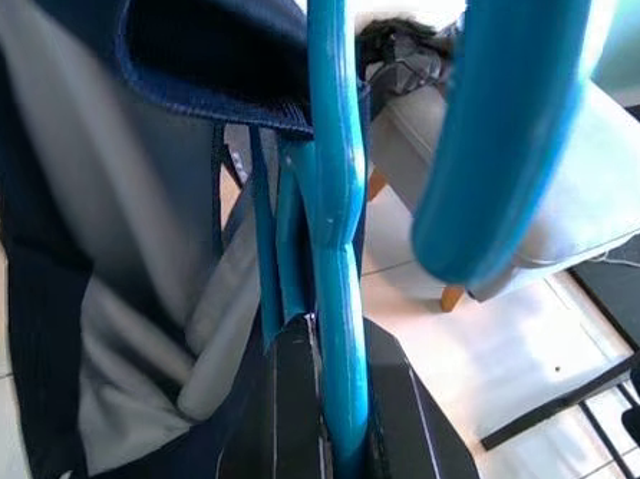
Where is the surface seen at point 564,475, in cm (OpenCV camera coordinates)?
(43.0, 41.7, 104.4)

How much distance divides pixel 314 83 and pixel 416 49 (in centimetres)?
93.7

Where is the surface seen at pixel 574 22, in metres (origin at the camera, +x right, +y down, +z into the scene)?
(0.026, -0.022, 0.063)

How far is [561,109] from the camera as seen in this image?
0.222 ft

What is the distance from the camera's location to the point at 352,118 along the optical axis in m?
0.075

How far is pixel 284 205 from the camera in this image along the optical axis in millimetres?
109

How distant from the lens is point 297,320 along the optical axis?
9.4 centimetres

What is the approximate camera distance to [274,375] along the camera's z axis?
0.260ft

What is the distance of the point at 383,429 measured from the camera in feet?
0.234

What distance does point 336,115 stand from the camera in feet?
0.245

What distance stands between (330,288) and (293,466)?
0.074 feet

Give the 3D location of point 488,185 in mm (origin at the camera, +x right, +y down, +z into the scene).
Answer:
(20, -7, 73)

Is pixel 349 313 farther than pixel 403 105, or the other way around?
pixel 403 105

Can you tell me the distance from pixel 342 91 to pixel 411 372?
39 mm

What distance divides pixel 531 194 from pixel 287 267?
54mm

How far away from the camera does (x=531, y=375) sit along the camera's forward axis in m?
1.167

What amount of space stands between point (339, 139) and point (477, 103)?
0.67 inches

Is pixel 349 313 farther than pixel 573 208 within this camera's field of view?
No

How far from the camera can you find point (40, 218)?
0.184 metres
